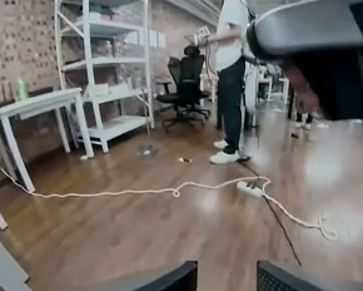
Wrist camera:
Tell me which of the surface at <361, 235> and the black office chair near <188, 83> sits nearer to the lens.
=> surface at <361, 235>
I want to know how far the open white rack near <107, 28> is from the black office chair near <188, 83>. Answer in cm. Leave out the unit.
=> 120.1
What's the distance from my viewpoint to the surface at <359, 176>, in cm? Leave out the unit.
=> 124.9
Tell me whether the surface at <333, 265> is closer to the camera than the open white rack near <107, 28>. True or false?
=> true
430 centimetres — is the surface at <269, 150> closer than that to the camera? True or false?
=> true
